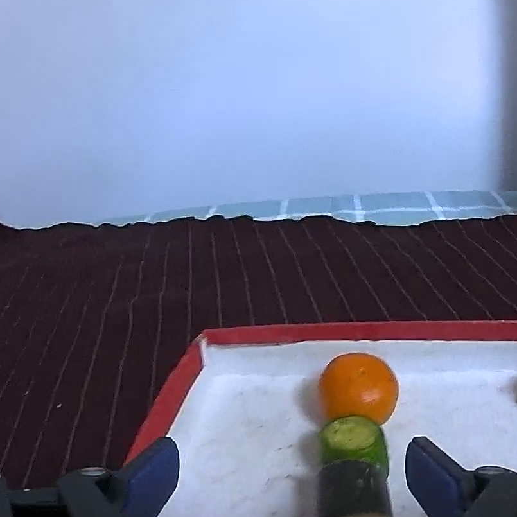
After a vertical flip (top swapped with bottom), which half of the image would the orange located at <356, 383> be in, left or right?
right
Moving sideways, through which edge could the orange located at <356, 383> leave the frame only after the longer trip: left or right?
left
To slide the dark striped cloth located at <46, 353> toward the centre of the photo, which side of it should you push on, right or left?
left
